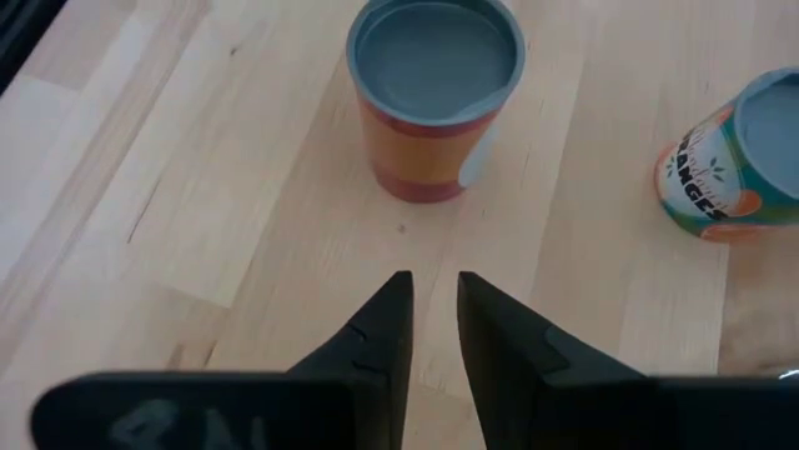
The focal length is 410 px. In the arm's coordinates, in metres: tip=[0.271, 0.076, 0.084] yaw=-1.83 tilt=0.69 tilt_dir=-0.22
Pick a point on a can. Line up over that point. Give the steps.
Can: pixel (433, 49)
Where the gripper would land: (425, 326)
Error right in the image ≈ 0.002 m
Error up in the image ≈ 0.096 m
Image right, in the arm's axes = (cos(yaw), sin(yaw)) = (cos(-1.83), sin(-1.83)) = (-0.256, -0.967)
Image up, in the arm's axes = (-sin(yaw), cos(yaw)) = (0.967, -0.256)
Move = error right × image right + error up × image up = 0.002 × (-0.256, -0.967) + 0.096 × (0.967, -0.256) = (0.092, -0.027) m
Target = tip + move = (0.271, 0.076) + (0.092, -0.027) = (0.363, 0.049) m
Distance to move = √(0.092² + (-0.027)²) = 0.096 m
Lined up before the move (within 0.02 m)? 0.096 ≥ 0.02, so no
